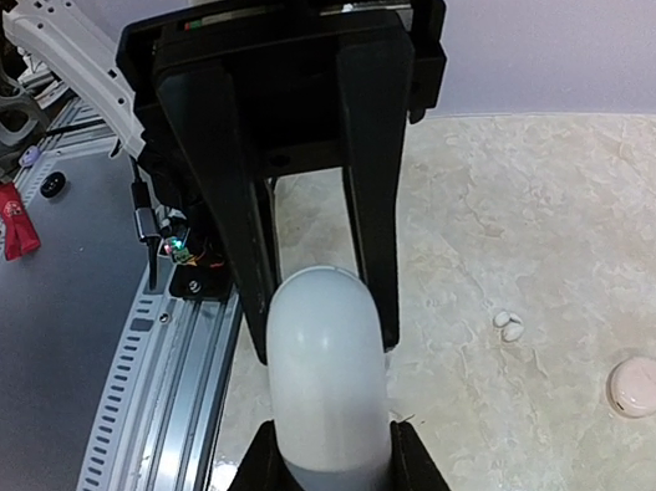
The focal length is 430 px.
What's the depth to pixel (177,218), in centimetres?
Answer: 39.7 cm
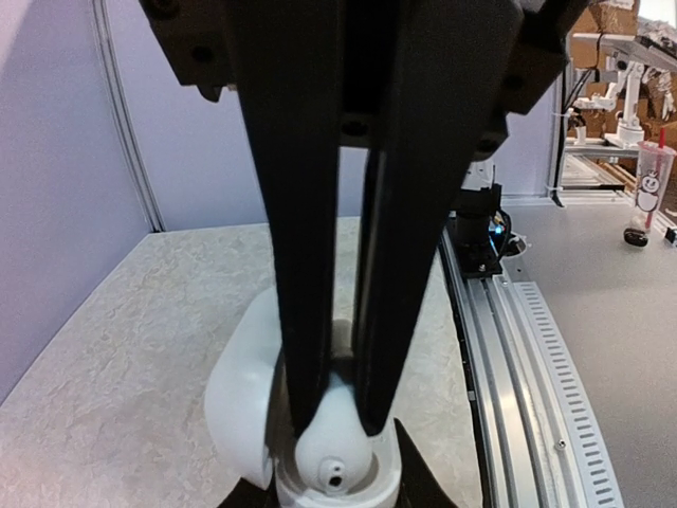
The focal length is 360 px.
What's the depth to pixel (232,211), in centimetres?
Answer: 88.2 cm
